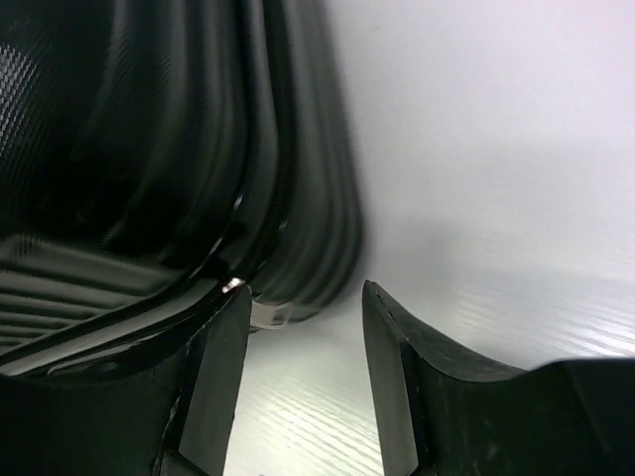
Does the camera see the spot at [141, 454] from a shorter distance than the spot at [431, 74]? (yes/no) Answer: Yes
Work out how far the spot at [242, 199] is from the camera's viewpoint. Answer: The spot at [242, 199] lies at roughly 17.4 centimetres from the camera.
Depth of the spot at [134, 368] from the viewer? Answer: From where the picture was taken, the spot at [134, 368] is about 7.2 centimetres away.
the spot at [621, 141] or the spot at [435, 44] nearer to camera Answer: Of the spot at [621, 141] and the spot at [435, 44], the shallower in depth is the spot at [621, 141].
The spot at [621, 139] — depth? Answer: The distance from the camera to the spot at [621, 139] comes out to 21.6 centimetres.
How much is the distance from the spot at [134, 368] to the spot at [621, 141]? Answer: The segment joining the spot at [134, 368] and the spot at [621, 141] has a length of 26.4 centimetres.
